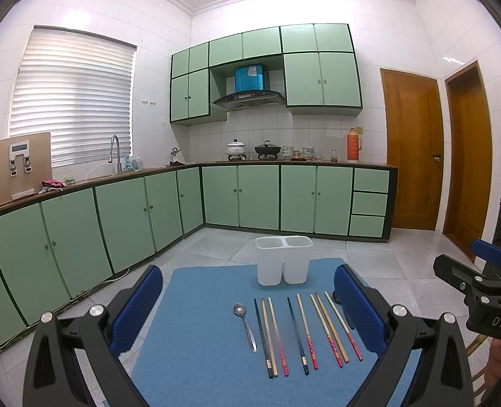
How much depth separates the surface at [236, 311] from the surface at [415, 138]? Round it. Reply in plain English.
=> Relative to the camera, the surface at [415, 138] is deeper than the surface at [236, 311] by 5 ft.
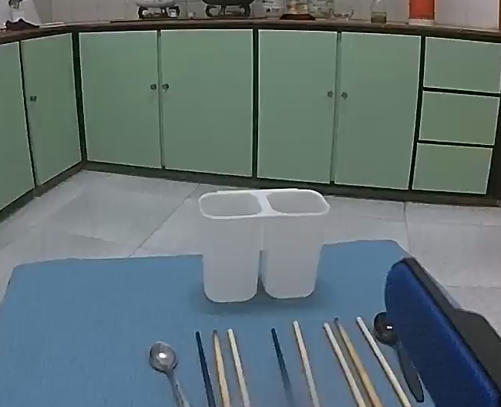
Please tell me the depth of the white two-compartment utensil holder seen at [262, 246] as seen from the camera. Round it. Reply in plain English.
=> The distance from the camera to the white two-compartment utensil holder seen at [262, 246] is 2 ft.
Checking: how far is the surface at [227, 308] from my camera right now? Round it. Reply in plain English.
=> The z-distance from the camera to the surface at [227, 308] is 2 ft.
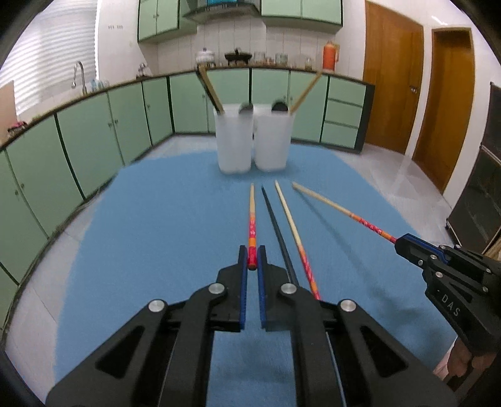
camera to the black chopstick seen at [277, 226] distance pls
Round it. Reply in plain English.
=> The black chopstick seen at [277, 226] is at a depth of 1 ft.
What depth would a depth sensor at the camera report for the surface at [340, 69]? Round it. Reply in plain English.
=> The distance from the camera to the surface at [340, 69] is 6 ft.
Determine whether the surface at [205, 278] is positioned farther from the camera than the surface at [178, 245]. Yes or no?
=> no
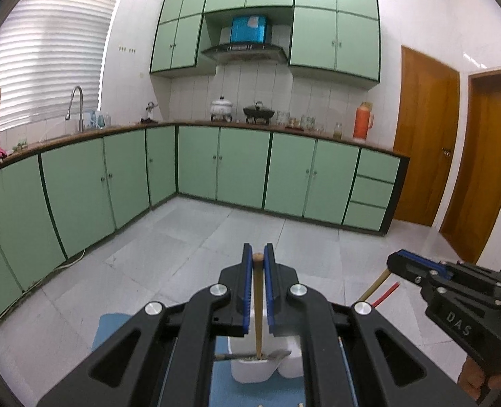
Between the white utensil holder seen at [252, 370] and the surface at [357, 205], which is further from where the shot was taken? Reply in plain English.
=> Ranking the surface at [357, 205] and the white utensil holder seen at [252, 370] by depth, the farther comes out as the surface at [357, 205].
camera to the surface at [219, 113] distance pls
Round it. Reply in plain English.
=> The distance from the camera to the surface at [219, 113] comes out to 6 ft.
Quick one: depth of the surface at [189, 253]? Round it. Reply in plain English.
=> The distance from the camera to the surface at [189, 253] is 4 ft.
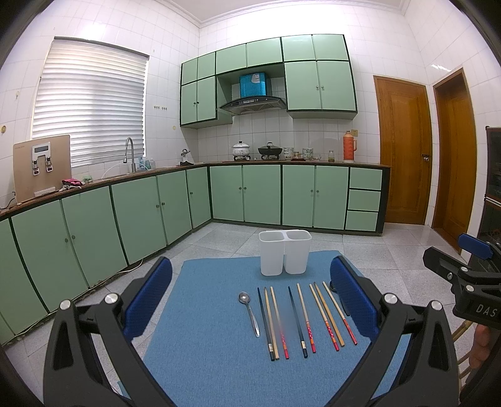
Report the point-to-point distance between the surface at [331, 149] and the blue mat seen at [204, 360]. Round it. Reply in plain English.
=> A straight line from the surface at [331, 149] to the blue mat seen at [204, 360] would be 8 ft long.
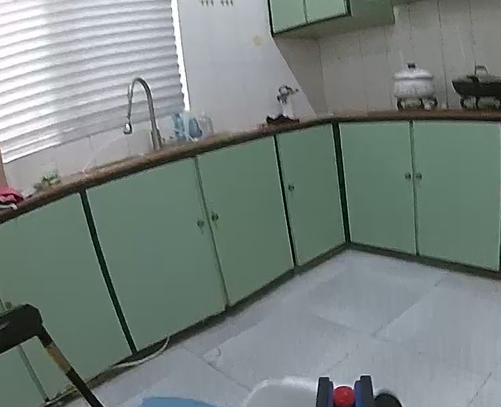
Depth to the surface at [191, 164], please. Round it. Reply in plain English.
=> The camera is separated from the surface at [191, 164] by 6 ft.
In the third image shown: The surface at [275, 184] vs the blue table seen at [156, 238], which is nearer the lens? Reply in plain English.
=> Measured from the camera, the closer of the surface at [275, 184] and the blue table seen at [156, 238] is the blue table seen at [156, 238].
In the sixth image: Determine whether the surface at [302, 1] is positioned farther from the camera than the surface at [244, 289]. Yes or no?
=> yes
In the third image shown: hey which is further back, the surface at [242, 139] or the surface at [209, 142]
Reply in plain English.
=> Between the surface at [242, 139] and the surface at [209, 142], the greater distance from the camera belongs to the surface at [209, 142].
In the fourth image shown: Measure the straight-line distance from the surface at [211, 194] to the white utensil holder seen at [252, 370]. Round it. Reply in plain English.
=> The 3D distance between the surface at [211, 194] and the white utensil holder seen at [252, 370] comes to 6 ft.
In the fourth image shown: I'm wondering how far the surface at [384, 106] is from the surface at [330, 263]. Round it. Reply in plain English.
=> The estimated distance from the surface at [384, 106] to the surface at [330, 263] is 6 ft.
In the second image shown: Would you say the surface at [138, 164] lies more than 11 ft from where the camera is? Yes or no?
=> no
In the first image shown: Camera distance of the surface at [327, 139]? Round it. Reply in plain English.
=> The surface at [327, 139] is at a depth of 8 ft.
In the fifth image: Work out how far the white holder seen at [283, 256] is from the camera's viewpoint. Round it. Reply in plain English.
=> From the lens, the white holder seen at [283, 256] is about 2 ft away.
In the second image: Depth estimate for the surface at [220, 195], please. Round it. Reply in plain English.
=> The photo places the surface at [220, 195] at a depth of 2 ft.
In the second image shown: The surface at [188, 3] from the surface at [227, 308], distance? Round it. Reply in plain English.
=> From the surface at [188, 3] to the surface at [227, 308] it is 8 ft.
